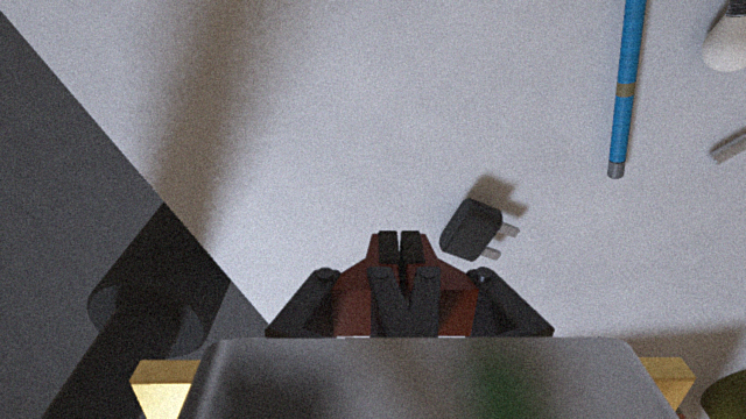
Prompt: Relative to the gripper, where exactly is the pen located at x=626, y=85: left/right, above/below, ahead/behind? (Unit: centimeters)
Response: right 13; up 3; forward 11

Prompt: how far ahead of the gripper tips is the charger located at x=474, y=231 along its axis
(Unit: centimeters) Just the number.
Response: 11

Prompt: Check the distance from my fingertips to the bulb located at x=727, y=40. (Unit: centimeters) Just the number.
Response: 20

